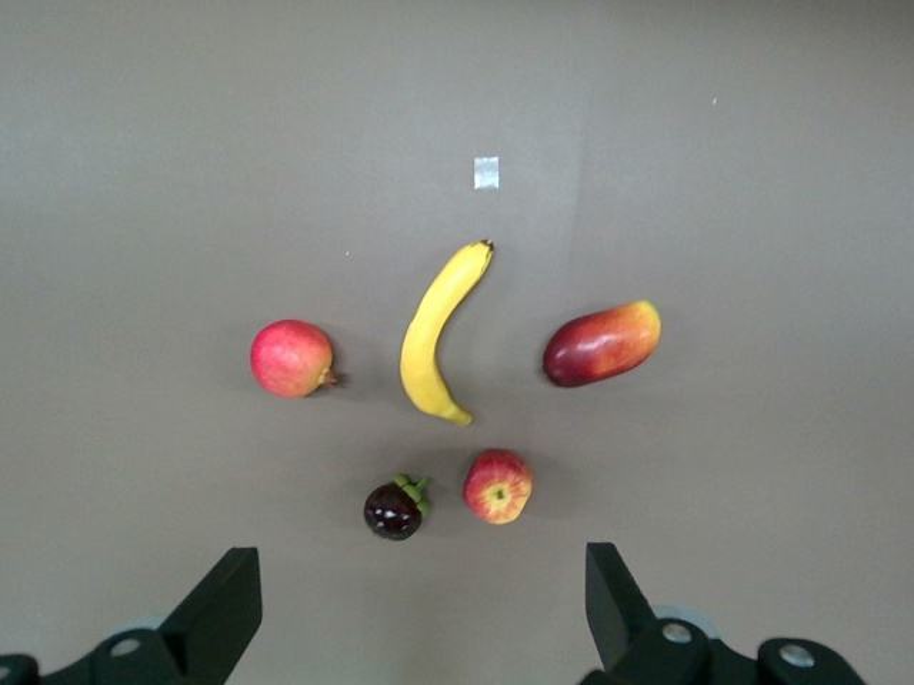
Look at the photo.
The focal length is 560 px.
> Quick check: fingertips to the apple seen at (500,478), along the approach axis, how far? In mm, please.
About 367 mm
> After going 800 mm forward, am I still short of the red fruit seen at (290,353)? True or false?
False
> Looking at the image, does the dark fruit seen at (394,507) sit to the right of the end effector? True or false?
False
> So is the red fruit seen at (290,353) left of the fingers, or right of them?
Left
> How far ahead of the fingertips, in the direction they point, is the dark fruit seen at (394,507)? In mm, please.
About 386 mm
> Give the lateral move that would center the gripper on the banana. In mm, please.
Left 29 mm
